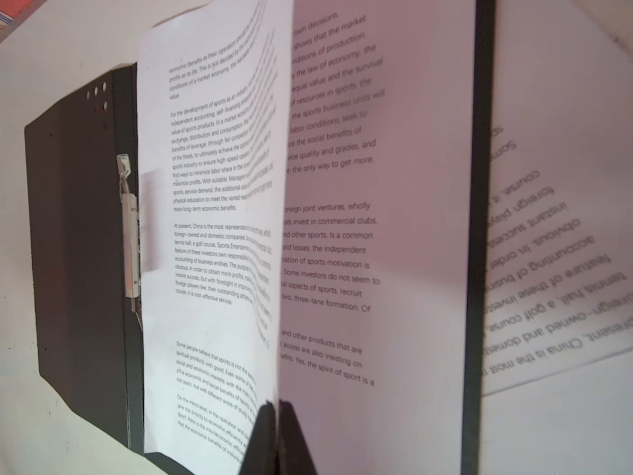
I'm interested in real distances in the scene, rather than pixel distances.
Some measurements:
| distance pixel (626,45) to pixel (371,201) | 3.4 in |
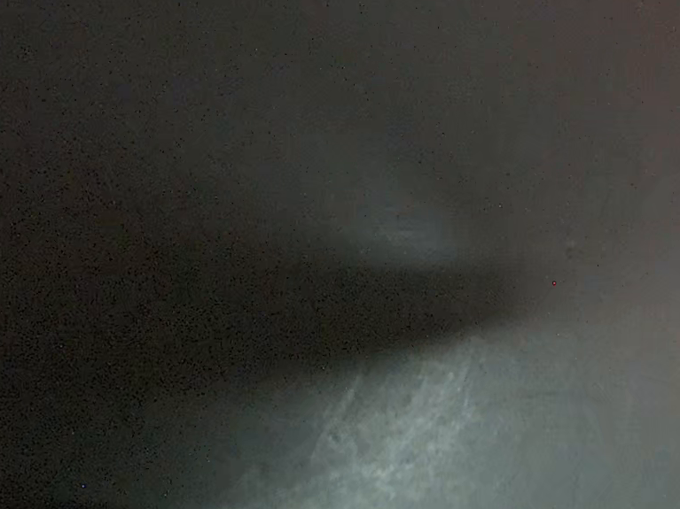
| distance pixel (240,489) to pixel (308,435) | 0.5 in |
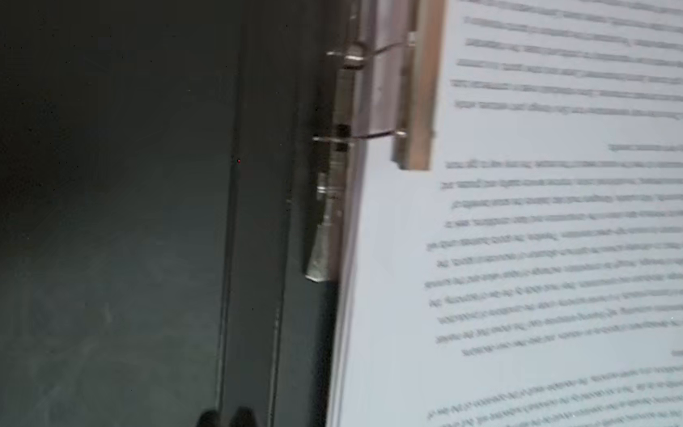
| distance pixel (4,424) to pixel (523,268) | 7.1 in |
